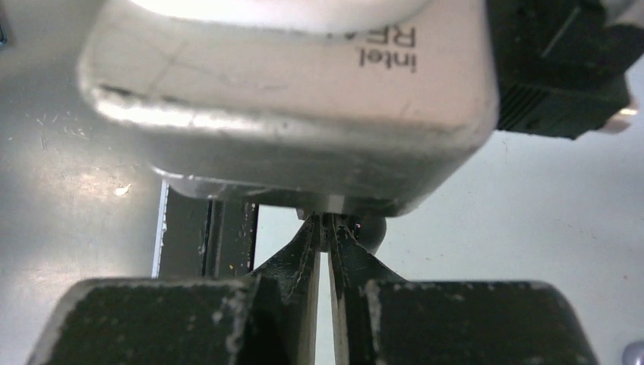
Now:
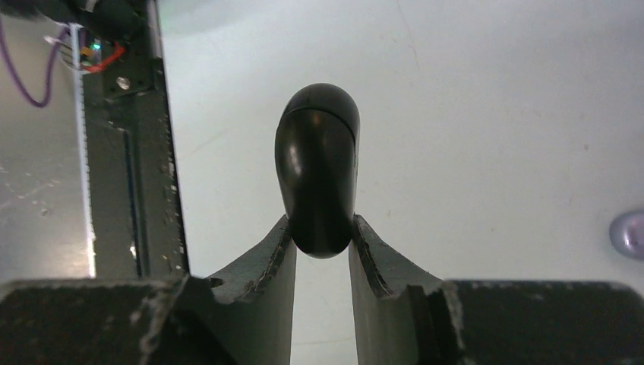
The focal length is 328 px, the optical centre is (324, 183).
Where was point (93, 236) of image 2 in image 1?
[164, 226]
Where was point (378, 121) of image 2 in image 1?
[457, 201]
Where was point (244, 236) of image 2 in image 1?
hidden
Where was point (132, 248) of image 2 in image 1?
[201, 249]
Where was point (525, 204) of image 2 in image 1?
hidden
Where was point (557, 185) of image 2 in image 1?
[592, 301]
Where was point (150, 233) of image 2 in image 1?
[222, 241]
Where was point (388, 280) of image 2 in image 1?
on the gripper
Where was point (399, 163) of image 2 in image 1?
[466, 243]
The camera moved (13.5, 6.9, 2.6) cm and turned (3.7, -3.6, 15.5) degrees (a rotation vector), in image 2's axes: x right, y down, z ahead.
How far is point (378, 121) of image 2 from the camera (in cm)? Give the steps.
Match in image 1: (457, 201)
Lens distortion: small
With the camera's turn undone = (457, 201) rotated by (-3.7, 3.6, -15.5) degrees = (485, 183)
Disparity in x = 485 - 378 = 107 px
Pixels from centre = 485 - 324 = 161 px
Depth = (focal length · move right - pixels from centre · move ahead) / disparity = (328 · 13.5 - 161 · 2.6) / 107 = (4428 - 418.6) / 107 = 4009.4 / 107 = 37.5 cm
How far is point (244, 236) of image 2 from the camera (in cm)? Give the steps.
Match in image 1: hidden, so can't triangulate
Depth by eye ≈ 38.2 cm
